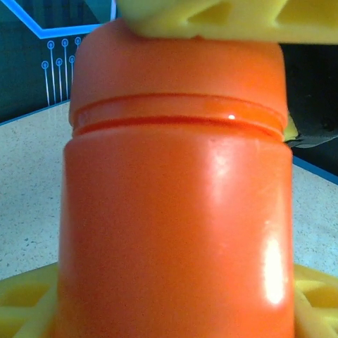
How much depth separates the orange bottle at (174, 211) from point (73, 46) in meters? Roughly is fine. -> Around 0.57 m, I think.
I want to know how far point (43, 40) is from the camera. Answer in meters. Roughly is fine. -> Close to 0.55 m.
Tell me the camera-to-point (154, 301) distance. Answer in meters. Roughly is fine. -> It's 0.05 m away.
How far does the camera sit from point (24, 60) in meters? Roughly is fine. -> 0.54 m from the camera.
